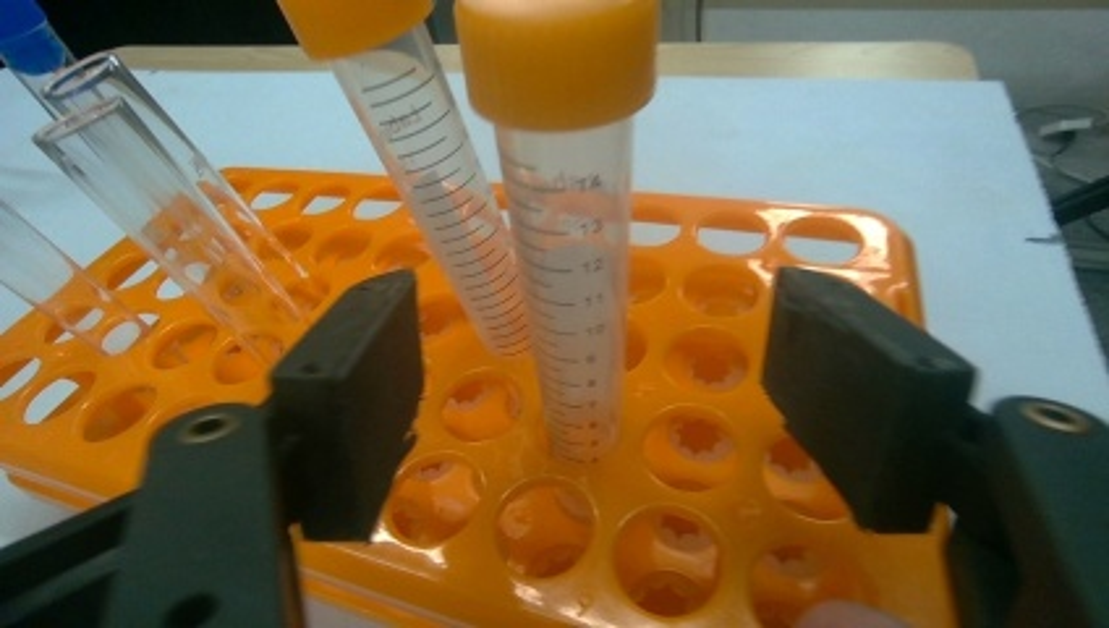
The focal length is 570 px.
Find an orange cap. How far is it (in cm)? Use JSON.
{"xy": [555, 53], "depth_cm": 5.5}
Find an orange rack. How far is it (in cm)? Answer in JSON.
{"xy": [694, 532], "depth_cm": 10.2}
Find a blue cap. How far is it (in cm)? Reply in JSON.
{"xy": [32, 51], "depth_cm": 14.3}
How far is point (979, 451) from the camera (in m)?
0.064
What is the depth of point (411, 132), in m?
0.094
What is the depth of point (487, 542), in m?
0.103
